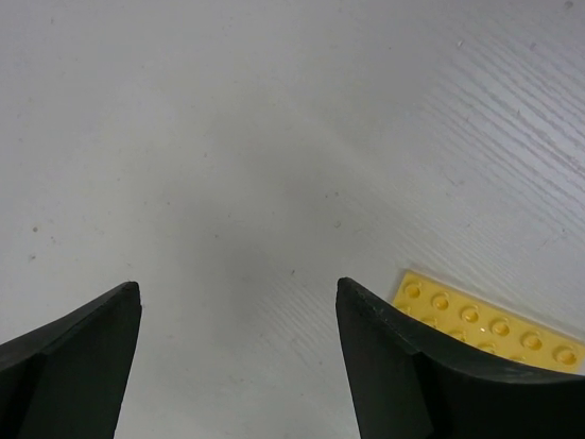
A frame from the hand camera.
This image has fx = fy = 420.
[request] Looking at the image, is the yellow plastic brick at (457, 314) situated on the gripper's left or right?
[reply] right
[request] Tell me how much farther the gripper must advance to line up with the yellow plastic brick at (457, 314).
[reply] 33 mm
